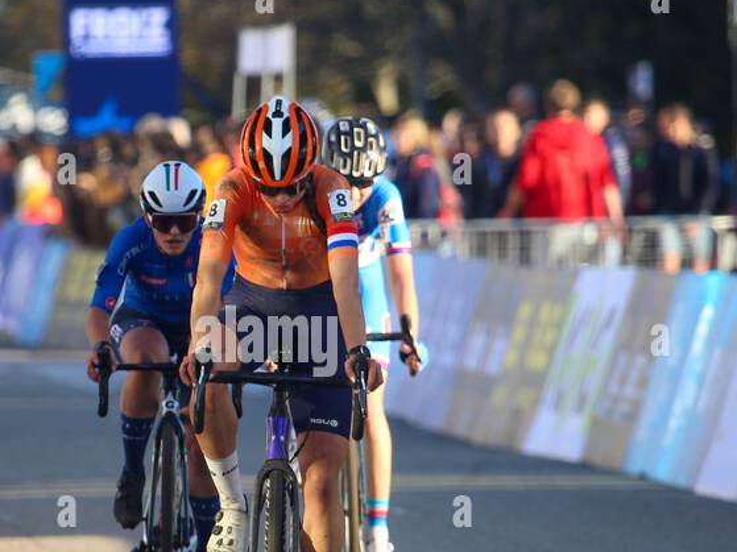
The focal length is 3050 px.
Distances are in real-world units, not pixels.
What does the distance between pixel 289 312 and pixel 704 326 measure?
7.15 m

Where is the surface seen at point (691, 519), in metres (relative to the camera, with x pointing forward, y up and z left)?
(15.20, -1.21, -1.61)

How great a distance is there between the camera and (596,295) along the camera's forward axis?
18.4 metres

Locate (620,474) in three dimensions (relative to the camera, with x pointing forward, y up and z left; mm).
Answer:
(17463, -1139, -1440)

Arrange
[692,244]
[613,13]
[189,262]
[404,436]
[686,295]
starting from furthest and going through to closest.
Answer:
[613,13]
[692,244]
[404,436]
[686,295]
[189,262]

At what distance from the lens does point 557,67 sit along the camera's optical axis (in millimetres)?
52079

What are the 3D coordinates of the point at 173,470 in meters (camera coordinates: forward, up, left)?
(11.03, -0.71, 0.71)

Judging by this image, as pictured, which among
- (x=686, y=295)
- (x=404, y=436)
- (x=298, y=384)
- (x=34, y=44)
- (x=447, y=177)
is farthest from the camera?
(x=34, y=44)

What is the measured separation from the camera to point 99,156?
3225 cm

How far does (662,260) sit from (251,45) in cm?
905

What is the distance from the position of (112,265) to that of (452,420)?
946cm

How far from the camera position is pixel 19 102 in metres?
56.0

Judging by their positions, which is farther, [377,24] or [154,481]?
[377,24]

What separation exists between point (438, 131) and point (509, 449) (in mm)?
33228

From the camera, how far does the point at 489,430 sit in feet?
65.3

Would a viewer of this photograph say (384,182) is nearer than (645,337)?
Yes

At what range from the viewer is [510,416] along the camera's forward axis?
1958 cm

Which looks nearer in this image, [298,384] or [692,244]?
[298,384]

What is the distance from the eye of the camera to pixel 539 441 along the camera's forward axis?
18.9 metres

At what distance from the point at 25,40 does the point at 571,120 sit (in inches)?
1946

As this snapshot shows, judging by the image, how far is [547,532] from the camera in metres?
14.7

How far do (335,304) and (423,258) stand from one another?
1207 cm

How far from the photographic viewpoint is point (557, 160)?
939 inches
